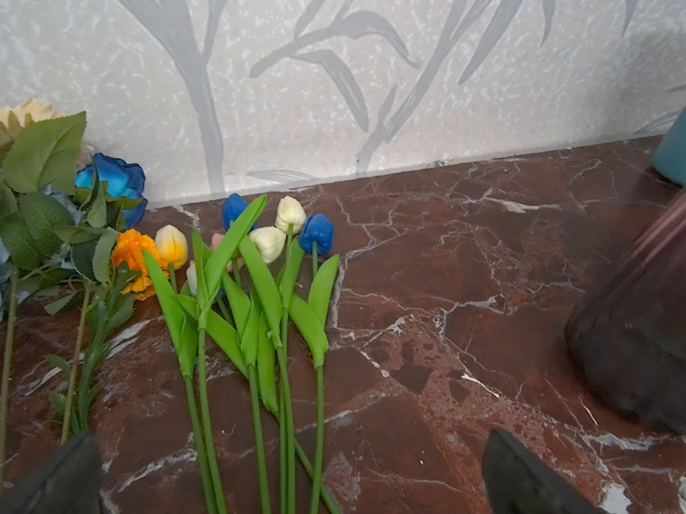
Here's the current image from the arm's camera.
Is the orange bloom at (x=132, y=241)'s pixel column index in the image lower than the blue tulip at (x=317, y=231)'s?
yes
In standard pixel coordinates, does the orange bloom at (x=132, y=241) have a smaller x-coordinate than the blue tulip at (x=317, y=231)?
yes
